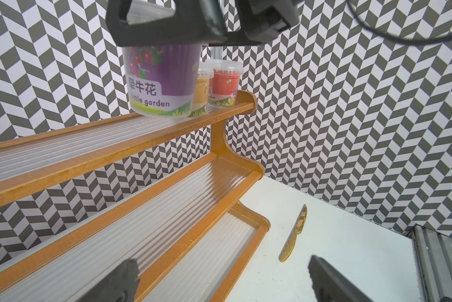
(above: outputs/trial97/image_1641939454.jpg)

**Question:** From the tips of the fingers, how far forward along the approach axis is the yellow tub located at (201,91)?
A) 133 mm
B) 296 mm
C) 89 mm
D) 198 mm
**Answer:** D

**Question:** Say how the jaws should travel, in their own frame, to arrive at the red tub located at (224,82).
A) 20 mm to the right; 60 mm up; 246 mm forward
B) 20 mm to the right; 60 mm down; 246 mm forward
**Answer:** A

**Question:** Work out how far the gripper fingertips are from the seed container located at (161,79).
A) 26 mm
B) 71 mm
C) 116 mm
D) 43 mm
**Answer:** C

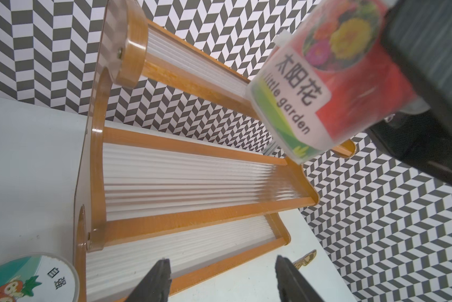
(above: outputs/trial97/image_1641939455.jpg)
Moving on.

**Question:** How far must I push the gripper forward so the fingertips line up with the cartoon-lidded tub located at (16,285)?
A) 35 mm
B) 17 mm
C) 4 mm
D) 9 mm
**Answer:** A

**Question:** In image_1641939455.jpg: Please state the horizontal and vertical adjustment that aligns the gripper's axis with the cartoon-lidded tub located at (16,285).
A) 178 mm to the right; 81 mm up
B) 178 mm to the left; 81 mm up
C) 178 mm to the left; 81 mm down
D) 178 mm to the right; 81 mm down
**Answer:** C

